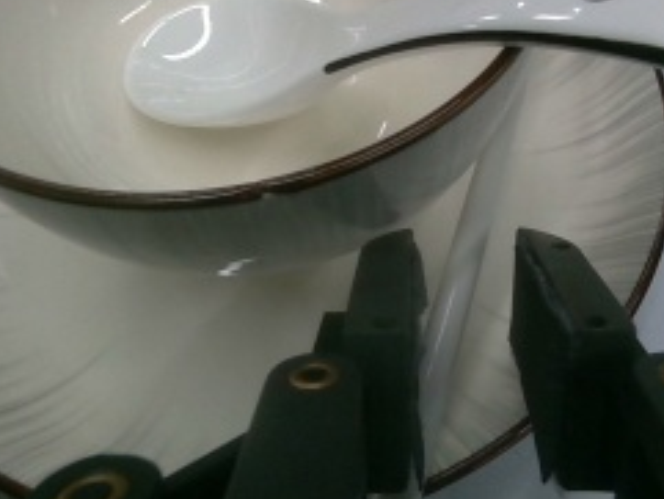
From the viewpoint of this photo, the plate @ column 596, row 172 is 13.6 centimeters away.
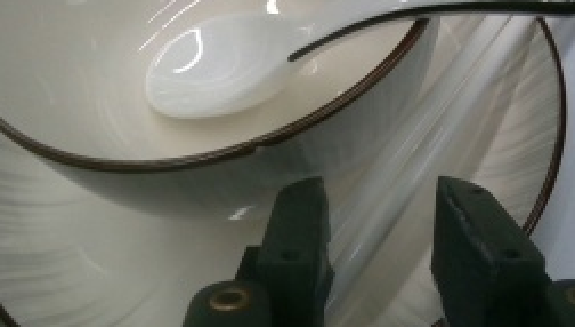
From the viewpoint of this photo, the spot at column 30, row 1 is 14.3 centimeters away.
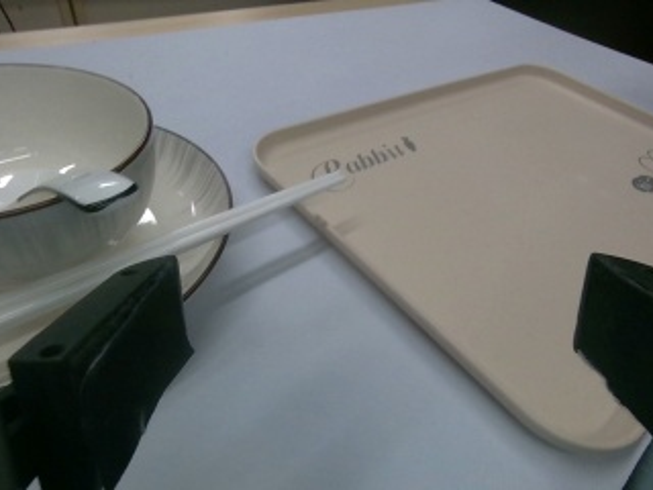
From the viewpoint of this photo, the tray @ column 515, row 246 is 27.1 centimeters away.
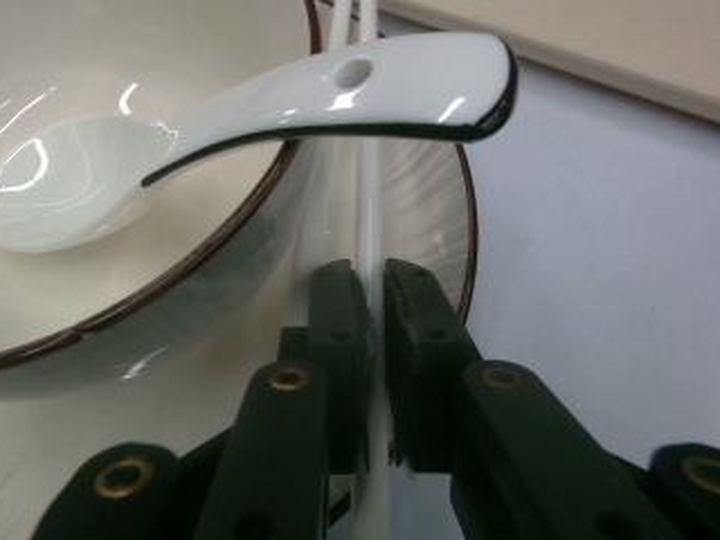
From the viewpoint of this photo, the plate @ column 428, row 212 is 12.7 centimeters away.
